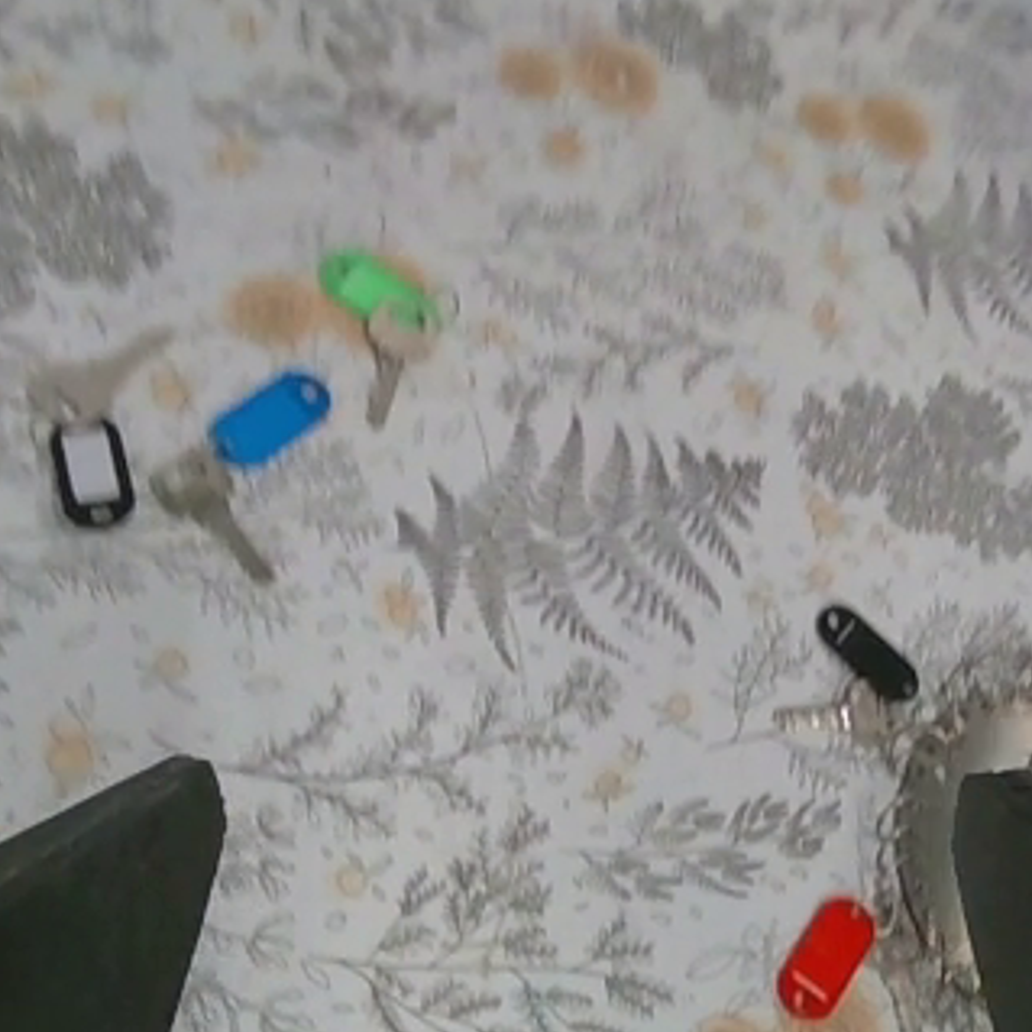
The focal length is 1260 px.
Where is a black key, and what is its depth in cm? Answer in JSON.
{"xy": [868, 651], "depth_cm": 49.6}
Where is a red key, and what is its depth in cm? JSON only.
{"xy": [833, 949], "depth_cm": 44.8}
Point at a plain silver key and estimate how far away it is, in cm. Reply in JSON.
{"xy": [192, 486], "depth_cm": 42.3}
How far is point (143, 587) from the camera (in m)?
0.406
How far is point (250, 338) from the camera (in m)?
0.450
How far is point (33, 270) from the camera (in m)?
0.428
